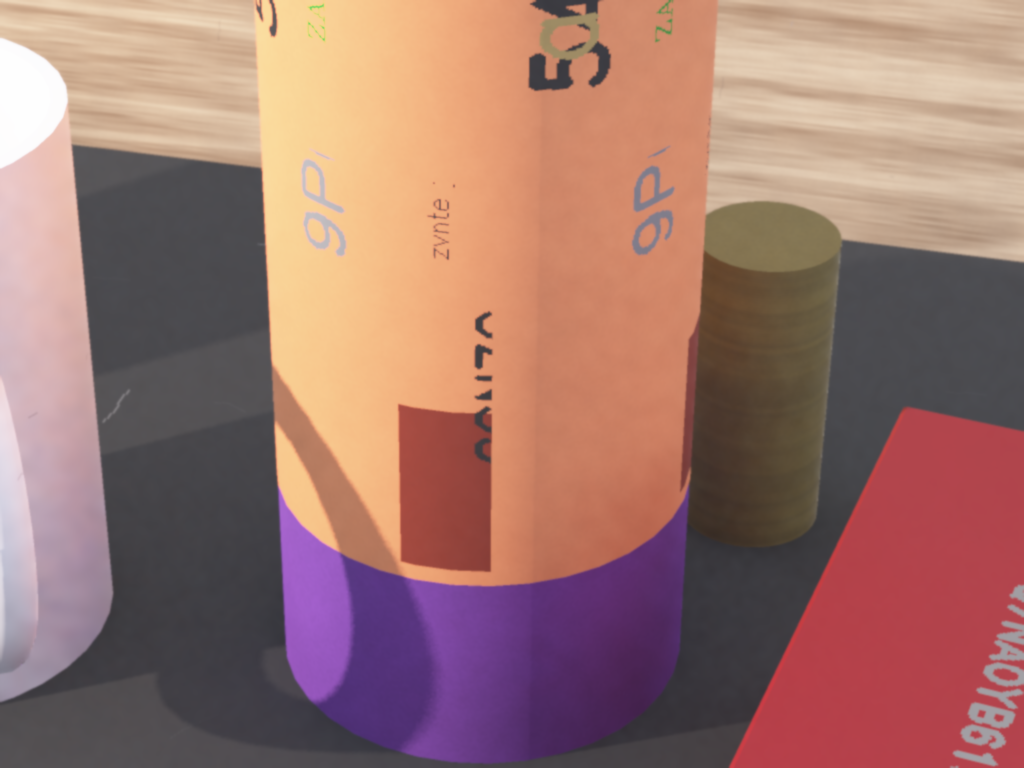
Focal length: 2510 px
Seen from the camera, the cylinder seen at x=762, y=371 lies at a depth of 48.7 centimetres.
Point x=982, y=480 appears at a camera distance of 41.6 centimetres.
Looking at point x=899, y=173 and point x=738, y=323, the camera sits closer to point x=738, y=323.
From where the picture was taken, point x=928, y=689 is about 37.0 centimetres away.
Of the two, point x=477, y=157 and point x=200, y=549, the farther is point x=200, y=549.
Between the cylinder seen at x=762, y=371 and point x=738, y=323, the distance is 1.1 centimetres.
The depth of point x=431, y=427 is 41.5 centimetres.
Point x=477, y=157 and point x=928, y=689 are 10.6 centimetres apart.
